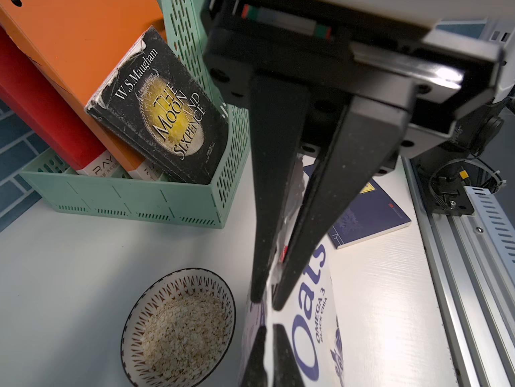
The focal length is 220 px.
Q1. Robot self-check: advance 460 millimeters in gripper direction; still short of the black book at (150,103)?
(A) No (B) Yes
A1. A

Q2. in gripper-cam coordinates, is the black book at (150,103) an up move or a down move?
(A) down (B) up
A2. B

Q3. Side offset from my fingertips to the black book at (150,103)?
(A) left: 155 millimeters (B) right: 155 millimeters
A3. A

